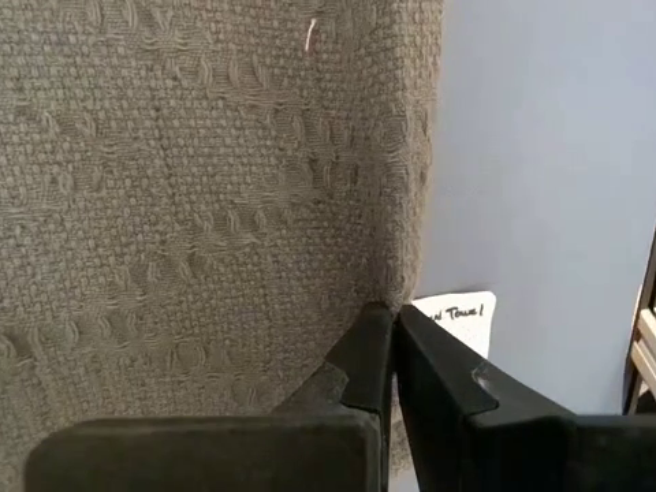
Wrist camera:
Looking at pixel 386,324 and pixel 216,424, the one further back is pixel 386,324.
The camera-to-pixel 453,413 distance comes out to 2.4 inches.
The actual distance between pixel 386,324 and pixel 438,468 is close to 1.2 inches.
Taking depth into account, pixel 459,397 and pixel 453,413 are 0.1 inches apart.
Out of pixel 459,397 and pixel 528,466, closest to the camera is pixel 528,466.
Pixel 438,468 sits 2.7 inches from the camera.
